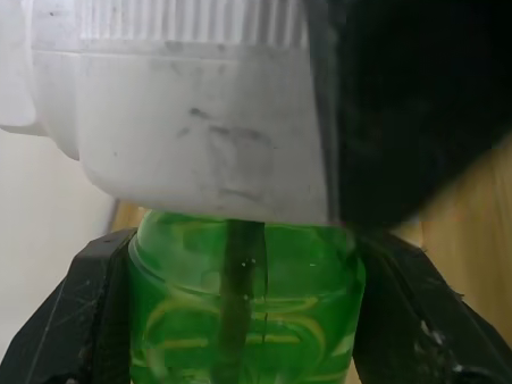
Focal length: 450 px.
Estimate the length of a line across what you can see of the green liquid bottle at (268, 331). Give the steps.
True size ~ 3.8 cm
Opposite edges: (132, 319), (354, 339)
Size in pixels = sqrt((354 - 132)**2 + (339 - 319)**2) = 223 px
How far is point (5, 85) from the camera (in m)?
0.06
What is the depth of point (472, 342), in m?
0.06
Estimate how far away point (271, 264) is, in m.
0.07
